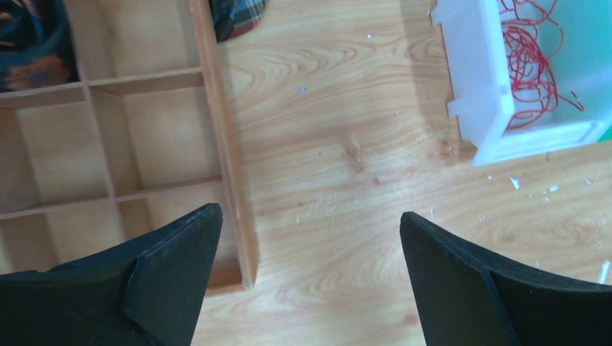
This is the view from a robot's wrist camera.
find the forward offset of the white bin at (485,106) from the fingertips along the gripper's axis Approximately 12.5 cm.
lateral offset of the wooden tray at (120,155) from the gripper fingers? 15.3 cm to the left or so.
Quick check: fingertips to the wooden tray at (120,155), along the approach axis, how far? Roughly 8.5 cm.
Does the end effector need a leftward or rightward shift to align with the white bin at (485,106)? Right, that's it.
